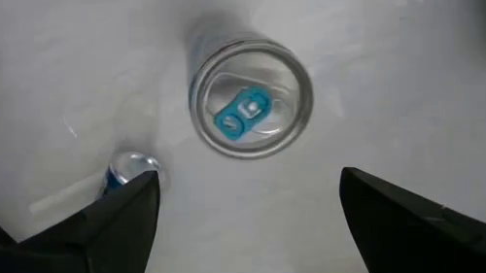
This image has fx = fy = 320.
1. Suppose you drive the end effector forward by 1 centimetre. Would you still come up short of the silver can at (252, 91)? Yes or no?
Yes
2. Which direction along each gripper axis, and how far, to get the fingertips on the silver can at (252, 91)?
0.2 centimetres to the right, then 2.9 centimetres up, then 2.5 centimetres forward
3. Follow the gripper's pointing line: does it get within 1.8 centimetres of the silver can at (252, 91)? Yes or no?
No
